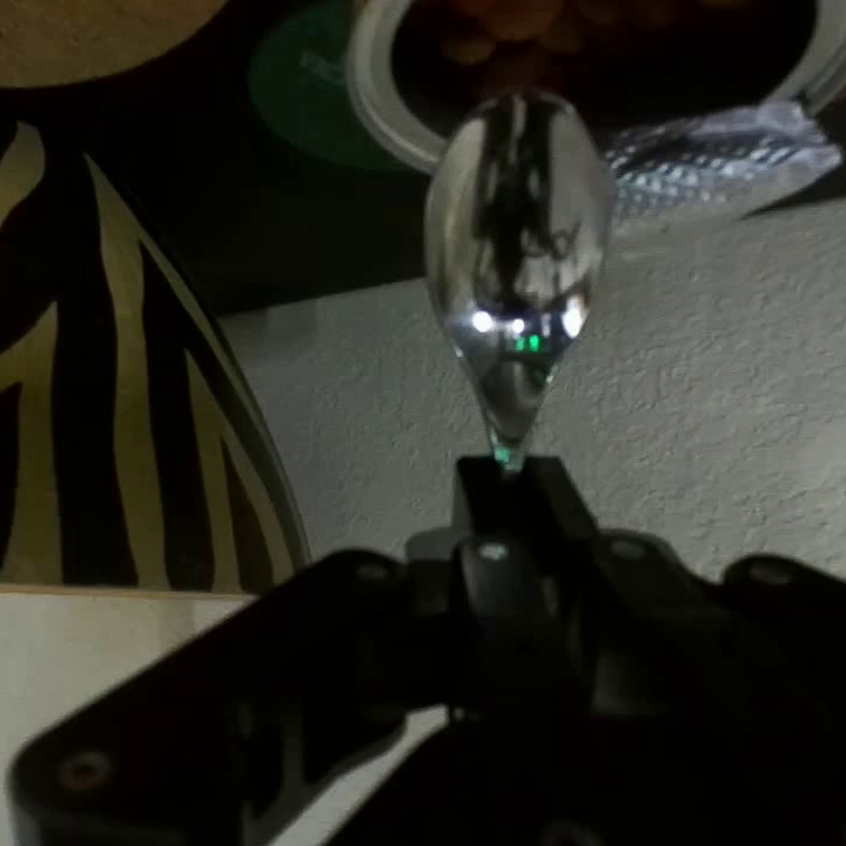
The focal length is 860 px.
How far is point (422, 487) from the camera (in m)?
0.388
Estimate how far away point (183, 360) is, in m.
0.261
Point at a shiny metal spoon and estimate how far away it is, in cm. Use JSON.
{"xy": [519, 192], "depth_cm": 14.9}
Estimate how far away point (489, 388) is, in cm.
16.4
